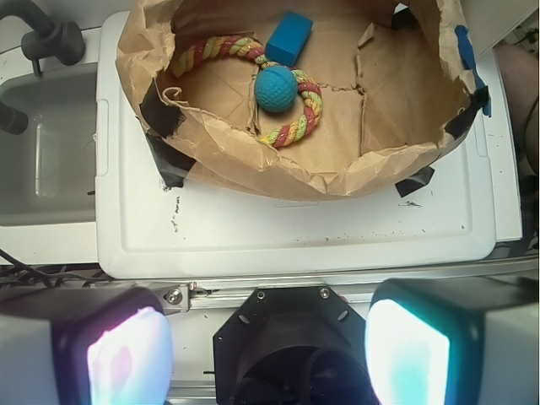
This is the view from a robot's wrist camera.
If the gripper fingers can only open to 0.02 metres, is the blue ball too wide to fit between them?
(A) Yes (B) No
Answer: A
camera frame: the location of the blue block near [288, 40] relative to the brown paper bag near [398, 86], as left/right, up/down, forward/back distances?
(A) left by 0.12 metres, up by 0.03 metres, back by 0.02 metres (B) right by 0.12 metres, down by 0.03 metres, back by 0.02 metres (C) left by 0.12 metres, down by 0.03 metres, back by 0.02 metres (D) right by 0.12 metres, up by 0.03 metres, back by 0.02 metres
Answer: A
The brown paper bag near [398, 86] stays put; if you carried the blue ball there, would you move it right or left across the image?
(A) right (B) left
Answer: A
